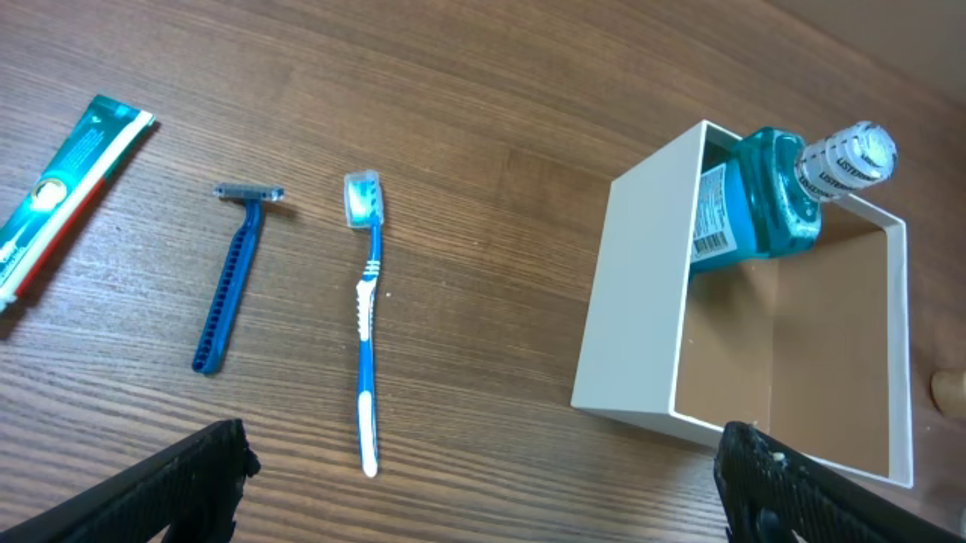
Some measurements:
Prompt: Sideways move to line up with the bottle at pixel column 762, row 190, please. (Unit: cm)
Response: right: 15.9 centimetres

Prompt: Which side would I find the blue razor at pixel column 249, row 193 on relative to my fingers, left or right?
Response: left

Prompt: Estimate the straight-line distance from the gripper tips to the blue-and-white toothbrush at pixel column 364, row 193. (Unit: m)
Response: ~0.245 metres

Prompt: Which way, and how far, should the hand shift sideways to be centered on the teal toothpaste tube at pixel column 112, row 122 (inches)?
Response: left: 8.4 inches

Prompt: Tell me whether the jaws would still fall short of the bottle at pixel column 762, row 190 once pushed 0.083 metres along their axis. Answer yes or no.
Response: yes

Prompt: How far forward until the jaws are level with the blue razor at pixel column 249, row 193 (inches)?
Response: ~8.3 inches

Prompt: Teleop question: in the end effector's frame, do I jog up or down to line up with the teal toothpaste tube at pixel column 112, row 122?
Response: up

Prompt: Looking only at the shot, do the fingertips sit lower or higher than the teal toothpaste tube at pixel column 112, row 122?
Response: lower

